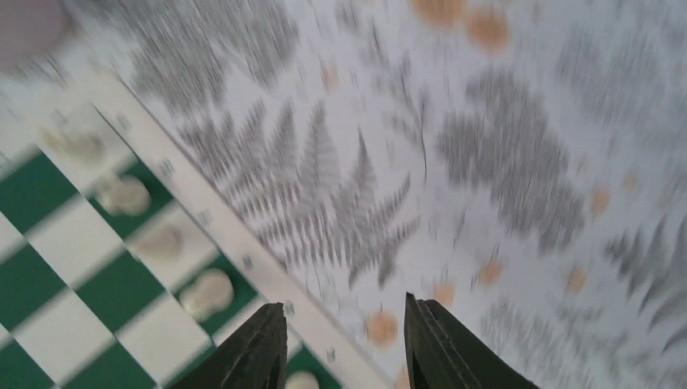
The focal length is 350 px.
In camera coordinates, pixel (x=516, y=194) has a depth of 9.2 in.
In the depth comparison of pixel (x=612, y=162) and pixel (x=216, y=239), the closer one is pixel (x=216, y=239).
Comparing pixel (x=7, y=207) with pixel (x=651, y=317), the object at greater depth is pixel (x=651, y=317).
From the viewpoint of this photo, pixel (x=318, y=230) is 8.5 in away.
The camera sees pixel (x=622, y=173) at a depth of 9.6 in.
The Euclidean distance from pixel (x=7, y=207) to pixel (x=318, y=230) measures 6.9 in.
